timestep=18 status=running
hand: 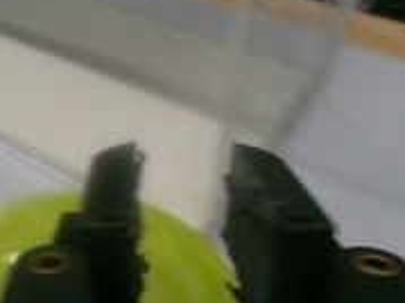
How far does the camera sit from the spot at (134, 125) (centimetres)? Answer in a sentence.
The photo places the spot at (134, 125) at a depth of 28.6cm.
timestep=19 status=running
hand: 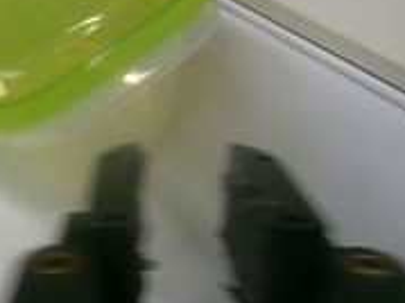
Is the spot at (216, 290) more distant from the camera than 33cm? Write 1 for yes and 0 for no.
0
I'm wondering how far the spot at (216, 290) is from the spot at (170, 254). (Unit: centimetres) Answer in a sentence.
The Euclidean distance from the spot at (170, 254) to the spot at (216, 290) measures 1.6cm.
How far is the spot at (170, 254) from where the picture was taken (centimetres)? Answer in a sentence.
From the viewpoint of this photo, the spot at (170, 254) is 14.1cm away.
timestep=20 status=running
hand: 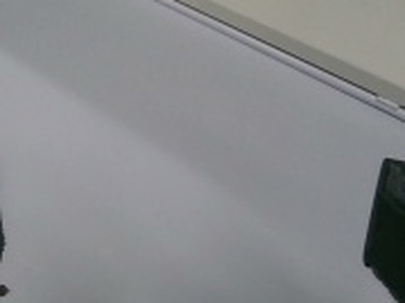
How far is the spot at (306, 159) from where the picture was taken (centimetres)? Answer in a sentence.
The z-distance from the camera to the spot at (306, 159) is 21.1cm.
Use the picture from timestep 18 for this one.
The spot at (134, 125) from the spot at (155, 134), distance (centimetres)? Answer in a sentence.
Measured point to point, the spot at (134, 125) and the spot at (155, 134) are 1.4cm apart.
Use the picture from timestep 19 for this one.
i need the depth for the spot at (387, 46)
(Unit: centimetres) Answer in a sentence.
The distance from the camera to the spot at (387, 46) is 16.7cm.
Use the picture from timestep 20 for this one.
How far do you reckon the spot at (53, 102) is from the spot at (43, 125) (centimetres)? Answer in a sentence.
The estimated distance from the spot at (43, 125) to the spot at (53, 102) is 1.4cm.
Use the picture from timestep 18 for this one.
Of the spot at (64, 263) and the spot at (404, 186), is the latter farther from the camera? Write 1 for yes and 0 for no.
1
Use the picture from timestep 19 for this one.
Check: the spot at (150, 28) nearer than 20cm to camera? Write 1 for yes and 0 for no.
1
